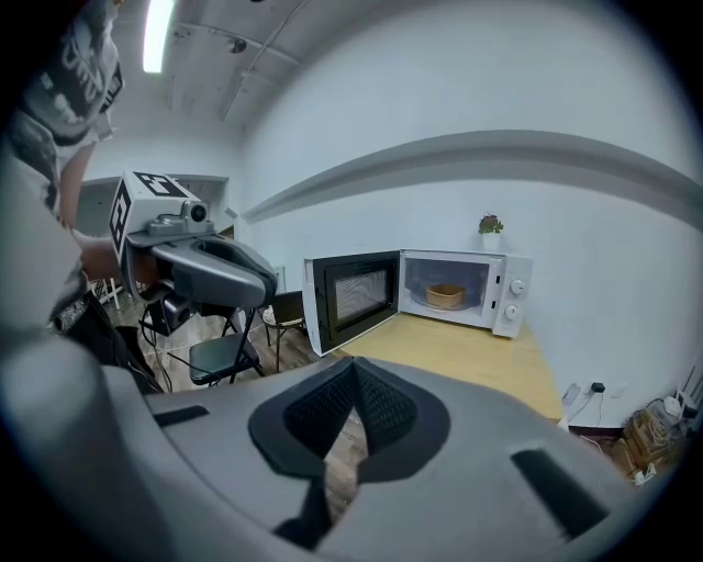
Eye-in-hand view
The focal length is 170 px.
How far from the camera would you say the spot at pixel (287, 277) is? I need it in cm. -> 184.8
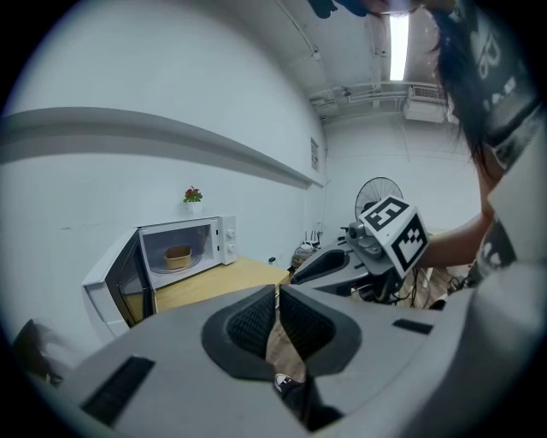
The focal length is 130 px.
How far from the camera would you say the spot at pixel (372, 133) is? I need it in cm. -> 210.5
